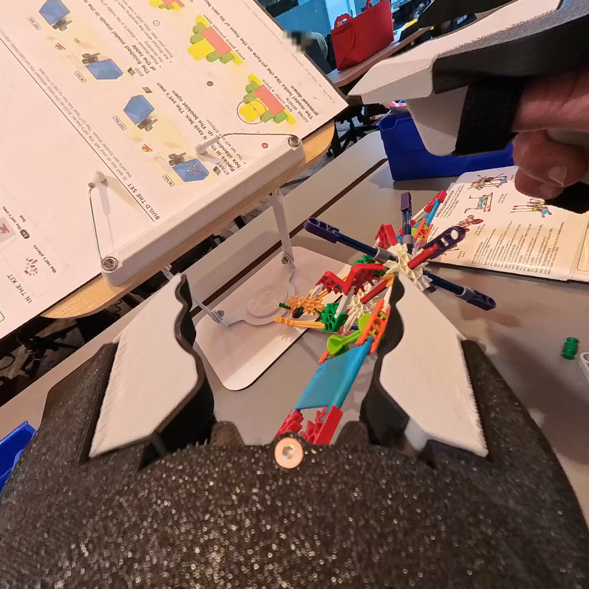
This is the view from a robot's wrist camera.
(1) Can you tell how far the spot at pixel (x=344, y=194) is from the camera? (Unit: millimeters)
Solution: 507
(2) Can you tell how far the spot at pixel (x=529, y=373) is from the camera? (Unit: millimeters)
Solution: 189
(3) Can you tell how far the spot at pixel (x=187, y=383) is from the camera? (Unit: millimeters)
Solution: 70
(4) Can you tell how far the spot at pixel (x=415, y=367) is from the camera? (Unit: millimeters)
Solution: 75
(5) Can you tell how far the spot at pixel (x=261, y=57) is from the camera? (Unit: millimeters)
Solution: 261
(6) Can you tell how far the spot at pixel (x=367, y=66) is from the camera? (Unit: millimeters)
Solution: 1780
